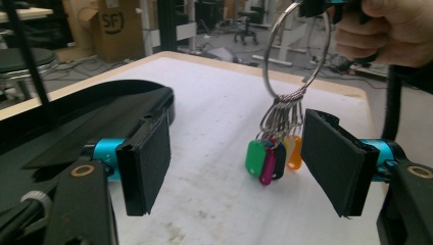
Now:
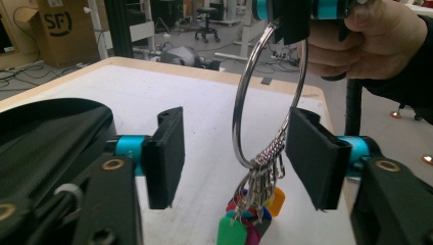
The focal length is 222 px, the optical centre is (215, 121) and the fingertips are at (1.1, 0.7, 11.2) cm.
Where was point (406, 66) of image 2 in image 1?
out of view
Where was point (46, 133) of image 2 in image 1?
[118, 107]
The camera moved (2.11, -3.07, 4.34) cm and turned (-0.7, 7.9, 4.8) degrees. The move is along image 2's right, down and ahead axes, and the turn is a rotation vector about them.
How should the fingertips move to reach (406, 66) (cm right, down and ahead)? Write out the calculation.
Match in image 1: out of view, so can't triangulate
Estimated depth ≈ 21.5 cm
Right of the camera ≈ 18.8 cm
Down from the camera ≈ -5.4 cm
From the fingertips = (right, down, depth) − fingertips = (18.8, -5.4, 21.5) − (1.1, 0.7, 11.2) = (17.7, -6.1, 10.3) cm
Is that point where the fingertips would close? no
